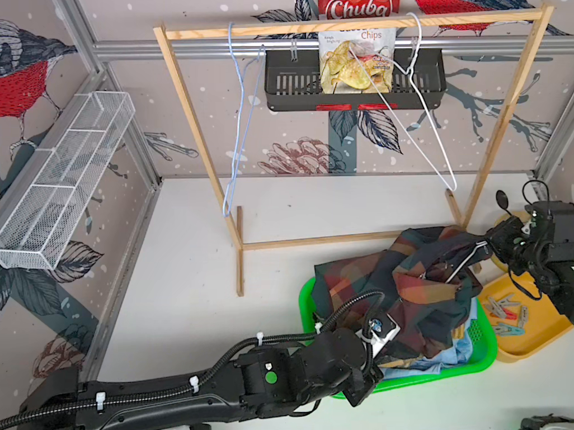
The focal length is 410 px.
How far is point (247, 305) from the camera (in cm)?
98.1
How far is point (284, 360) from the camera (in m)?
0.573
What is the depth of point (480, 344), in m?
0.837
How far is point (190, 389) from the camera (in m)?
0.476
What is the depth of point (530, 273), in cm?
61.4
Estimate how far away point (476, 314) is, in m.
0.841
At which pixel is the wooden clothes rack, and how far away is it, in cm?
(457, 228), 96.6 cm
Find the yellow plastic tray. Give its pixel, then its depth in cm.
(522, 323), 92.4 cm
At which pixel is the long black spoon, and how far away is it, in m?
(501, 198), 1.073 m
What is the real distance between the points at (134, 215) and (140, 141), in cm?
21.6
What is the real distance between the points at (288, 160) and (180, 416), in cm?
88.4
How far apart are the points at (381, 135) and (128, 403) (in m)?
0.950
